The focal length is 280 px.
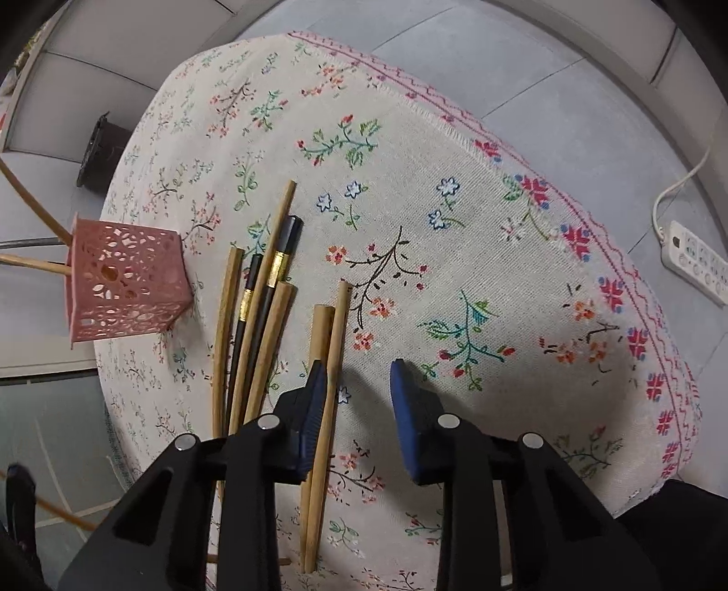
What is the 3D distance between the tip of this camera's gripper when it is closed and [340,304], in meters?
0.037

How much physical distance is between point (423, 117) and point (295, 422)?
139 mm

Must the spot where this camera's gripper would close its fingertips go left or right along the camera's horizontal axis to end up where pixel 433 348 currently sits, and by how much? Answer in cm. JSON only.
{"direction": "right", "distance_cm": 3.2}

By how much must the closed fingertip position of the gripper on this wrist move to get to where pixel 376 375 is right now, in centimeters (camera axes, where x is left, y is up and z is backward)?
(-0.7, 0.0, -0.2)

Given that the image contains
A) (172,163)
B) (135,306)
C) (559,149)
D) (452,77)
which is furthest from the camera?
(452,77)

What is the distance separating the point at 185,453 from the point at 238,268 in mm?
128

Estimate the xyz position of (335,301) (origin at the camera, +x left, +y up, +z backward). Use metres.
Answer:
(0.012, 0.000, -0.140)

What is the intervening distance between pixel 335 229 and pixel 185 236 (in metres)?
0.149

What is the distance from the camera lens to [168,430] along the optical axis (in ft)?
0.732

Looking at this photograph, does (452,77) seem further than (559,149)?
Yes

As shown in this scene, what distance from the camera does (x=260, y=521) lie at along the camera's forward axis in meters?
0.044

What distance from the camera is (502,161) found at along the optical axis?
0.326 feet

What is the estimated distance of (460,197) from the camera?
0.355 ft

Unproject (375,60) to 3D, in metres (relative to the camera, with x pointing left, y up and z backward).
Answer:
(-0.011, 0.166, -0.140)

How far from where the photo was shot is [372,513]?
0.431 ft

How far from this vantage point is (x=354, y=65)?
0.430 feet

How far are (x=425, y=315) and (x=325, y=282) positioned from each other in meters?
0.053

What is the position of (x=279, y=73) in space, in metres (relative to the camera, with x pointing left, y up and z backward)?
(0.063, 0.179, -0.160)

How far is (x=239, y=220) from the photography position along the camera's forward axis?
17.0cm

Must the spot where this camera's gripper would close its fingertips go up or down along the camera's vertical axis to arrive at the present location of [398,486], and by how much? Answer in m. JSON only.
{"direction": "down", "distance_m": 0.063}

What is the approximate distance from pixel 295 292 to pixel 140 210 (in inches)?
9.81

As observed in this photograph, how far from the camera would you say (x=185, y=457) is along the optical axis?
5.9cm

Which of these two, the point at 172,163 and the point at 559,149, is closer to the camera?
the point at 172,163

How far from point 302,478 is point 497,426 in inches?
3.48

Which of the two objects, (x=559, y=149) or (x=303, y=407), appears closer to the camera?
(x=303, y=407)

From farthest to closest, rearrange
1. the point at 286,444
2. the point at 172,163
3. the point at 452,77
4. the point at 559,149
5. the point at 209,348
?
the point at 452,77 → the point at 559,149 → the point at 172,163 → the point at 209,348 → the point at 286,444

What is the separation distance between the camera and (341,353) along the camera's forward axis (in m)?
0.138
